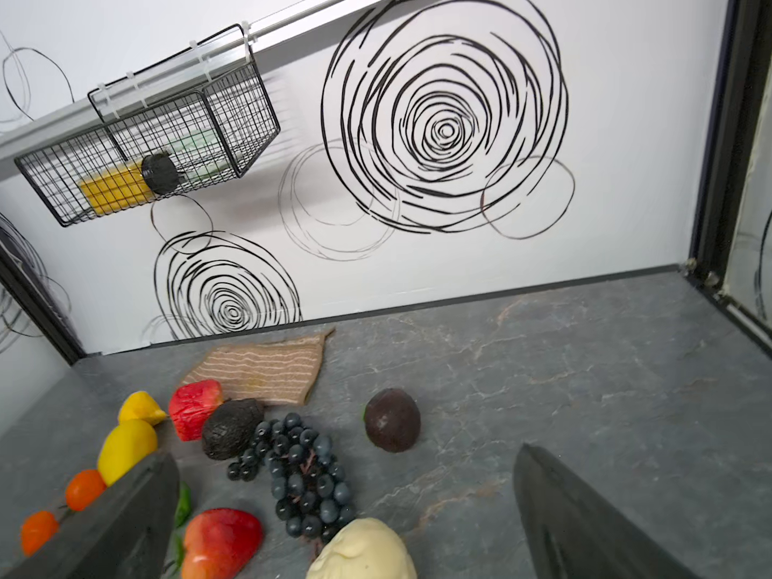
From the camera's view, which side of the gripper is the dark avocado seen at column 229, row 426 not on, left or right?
right

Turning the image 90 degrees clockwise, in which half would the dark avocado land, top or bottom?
top

